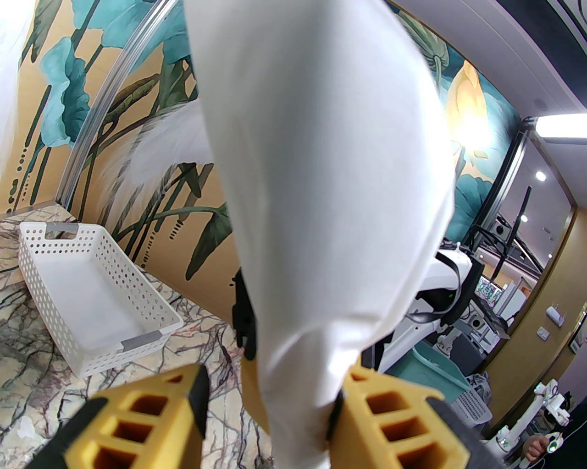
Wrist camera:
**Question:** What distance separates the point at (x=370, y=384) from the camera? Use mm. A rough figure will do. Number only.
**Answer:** 71

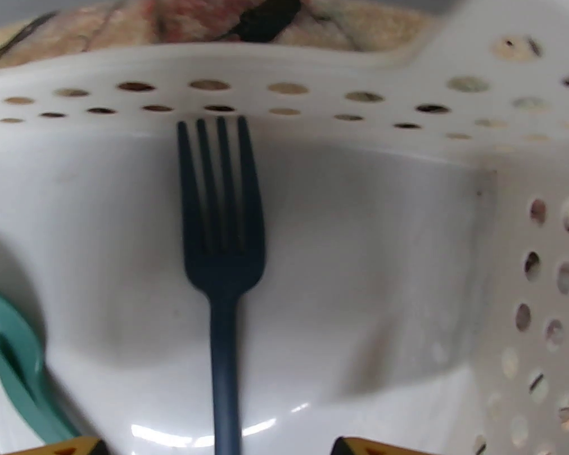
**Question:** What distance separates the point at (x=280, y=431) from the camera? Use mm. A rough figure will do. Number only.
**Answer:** 112

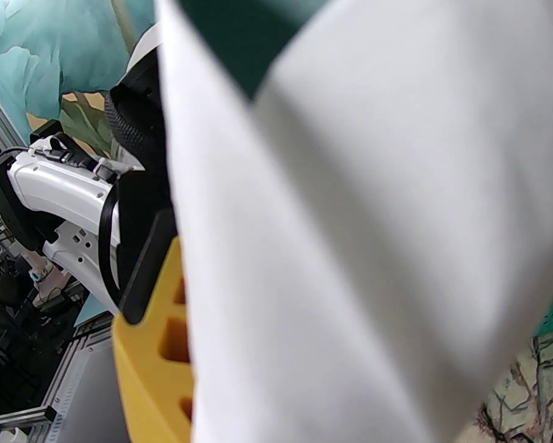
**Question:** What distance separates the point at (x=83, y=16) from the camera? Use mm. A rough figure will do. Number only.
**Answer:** 555

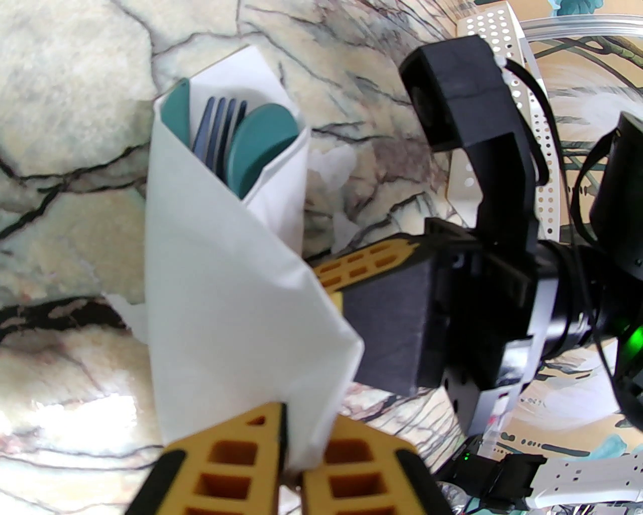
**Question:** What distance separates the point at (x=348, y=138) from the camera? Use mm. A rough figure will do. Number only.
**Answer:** 179

